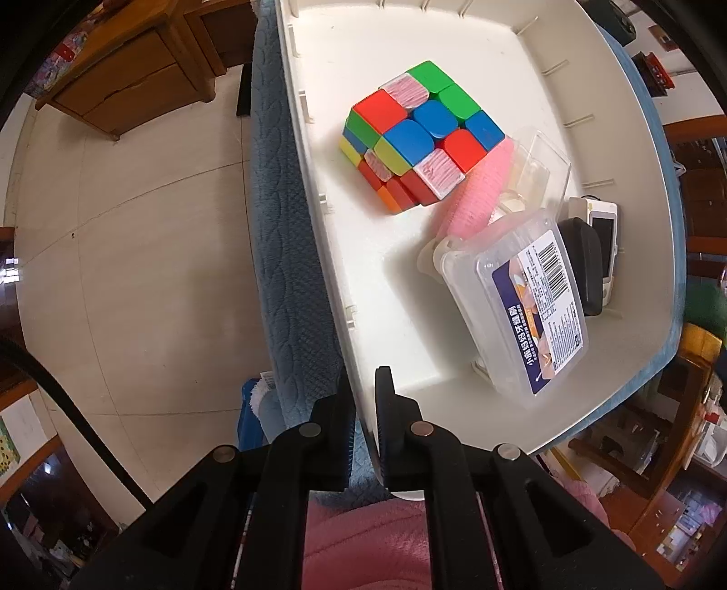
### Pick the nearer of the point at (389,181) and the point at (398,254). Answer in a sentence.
The point at (389,181) and the point at (398,254) differ in depth, and the closer of them is the point at (389,181).

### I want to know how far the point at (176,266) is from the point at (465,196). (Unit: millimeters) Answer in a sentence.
From the point at (176,266) to the point at (465,196) it is 1042 mm.

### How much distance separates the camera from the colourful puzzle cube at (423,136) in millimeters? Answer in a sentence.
The camera sees the colourful puzzle cube at (423,136) at a depth of 117 mm.

